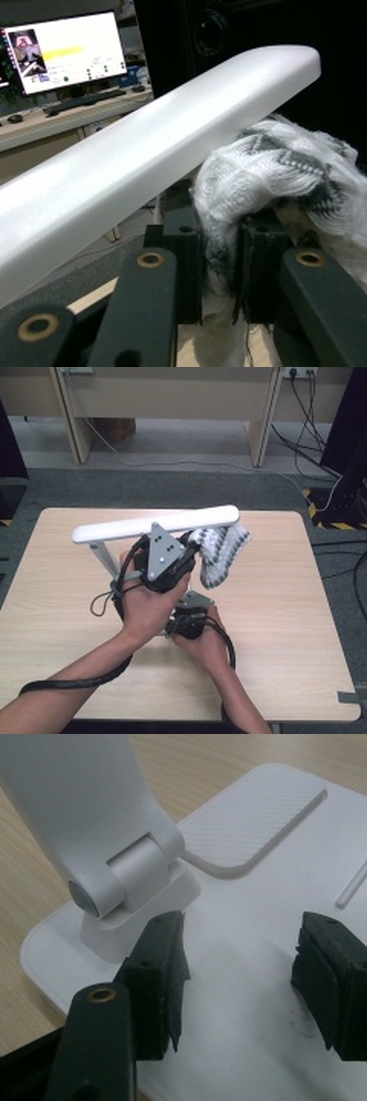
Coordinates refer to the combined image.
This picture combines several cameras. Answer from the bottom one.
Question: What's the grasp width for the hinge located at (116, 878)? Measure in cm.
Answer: 1.8 cm

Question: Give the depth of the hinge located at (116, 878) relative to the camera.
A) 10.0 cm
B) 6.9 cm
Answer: A)

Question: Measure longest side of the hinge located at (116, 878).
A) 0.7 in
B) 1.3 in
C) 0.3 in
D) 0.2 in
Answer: B)

